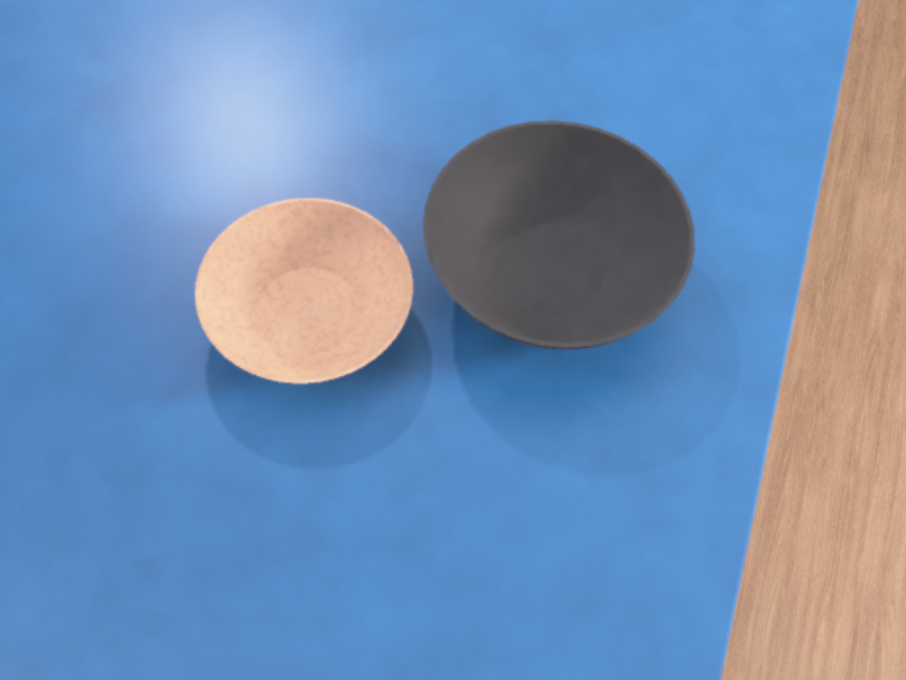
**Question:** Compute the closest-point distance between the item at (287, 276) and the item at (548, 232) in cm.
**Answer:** 1.5 cm

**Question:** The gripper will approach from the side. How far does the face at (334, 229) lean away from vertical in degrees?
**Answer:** 47°

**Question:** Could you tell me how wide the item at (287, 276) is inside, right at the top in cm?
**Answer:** 13.1 cm

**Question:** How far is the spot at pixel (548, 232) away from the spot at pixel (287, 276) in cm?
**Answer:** 17.8 cm

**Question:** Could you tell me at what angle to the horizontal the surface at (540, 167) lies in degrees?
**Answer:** 51°

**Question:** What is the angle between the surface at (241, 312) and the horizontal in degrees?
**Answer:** 38°

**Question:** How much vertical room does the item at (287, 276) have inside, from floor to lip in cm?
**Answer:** 3.0 cm

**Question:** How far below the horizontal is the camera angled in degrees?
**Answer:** 61°

